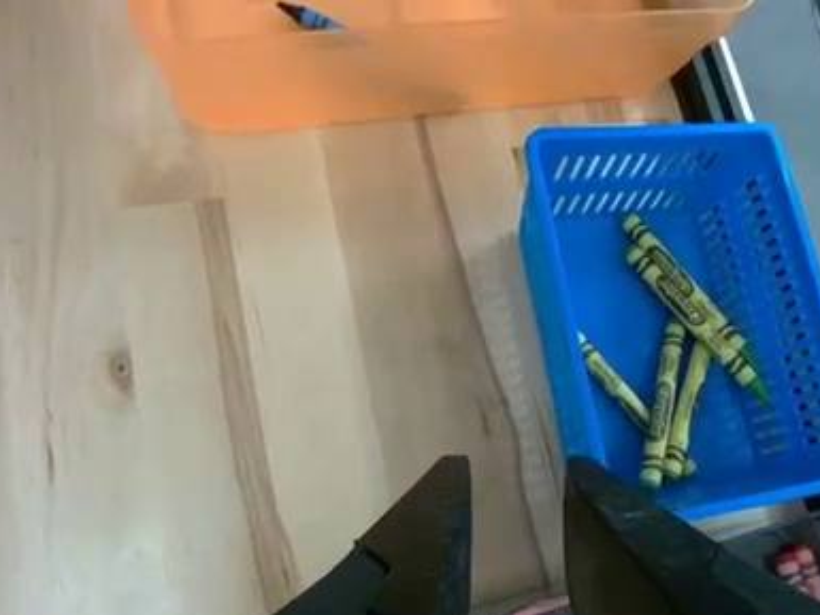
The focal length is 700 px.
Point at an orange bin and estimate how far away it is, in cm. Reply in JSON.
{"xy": [429, 56], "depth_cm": 27.9}
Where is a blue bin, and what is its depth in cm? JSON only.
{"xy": [697, 177], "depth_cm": 30.9}
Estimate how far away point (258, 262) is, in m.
0.285
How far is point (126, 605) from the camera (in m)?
0.244
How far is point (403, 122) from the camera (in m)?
0.316
